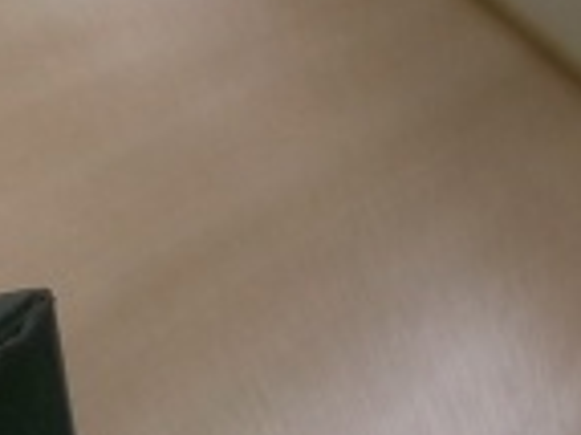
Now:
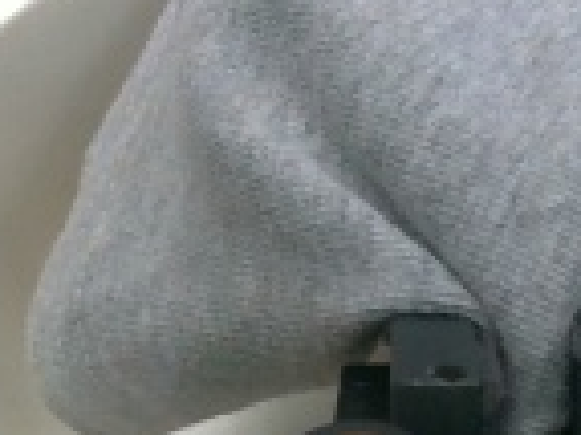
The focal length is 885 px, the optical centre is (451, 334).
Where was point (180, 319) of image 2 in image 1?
out of view
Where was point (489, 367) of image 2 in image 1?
moved
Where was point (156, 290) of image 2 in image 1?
out of view
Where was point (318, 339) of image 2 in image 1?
out of view
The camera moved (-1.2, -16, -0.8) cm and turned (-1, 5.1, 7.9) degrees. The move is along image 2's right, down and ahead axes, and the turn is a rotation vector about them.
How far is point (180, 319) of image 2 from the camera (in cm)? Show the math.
In image 1: out of view, so can't triangulate
Depth: about 10.5 cm
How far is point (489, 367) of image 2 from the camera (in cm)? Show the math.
In image 1: it moved, so can't triangulate
Depth: about 9.1 cm
